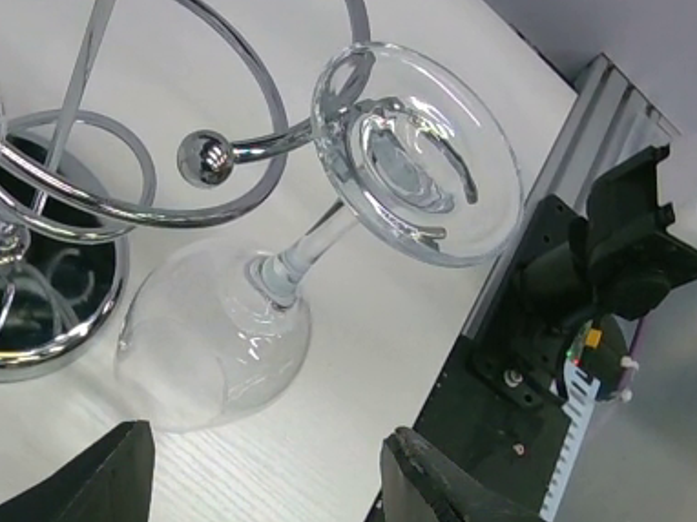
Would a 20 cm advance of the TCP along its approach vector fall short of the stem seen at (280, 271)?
no
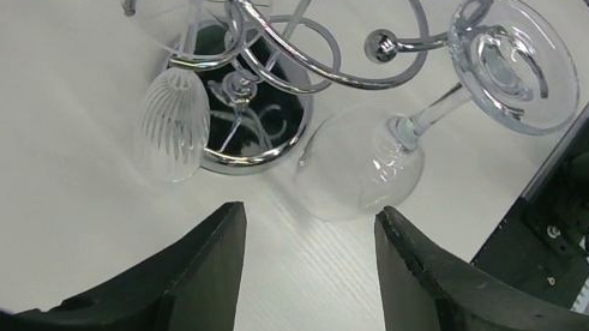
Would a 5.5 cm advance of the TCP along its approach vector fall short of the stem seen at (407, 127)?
yes
